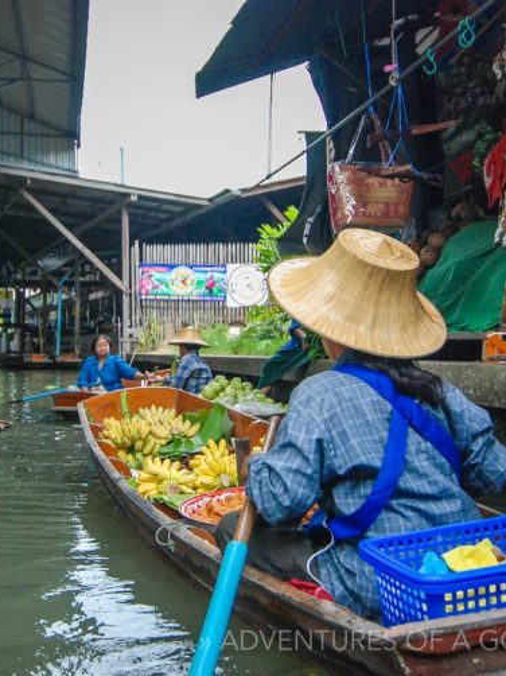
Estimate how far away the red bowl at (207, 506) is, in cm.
385.2
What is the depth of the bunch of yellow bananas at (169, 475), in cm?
466.0
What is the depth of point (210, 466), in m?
4.652
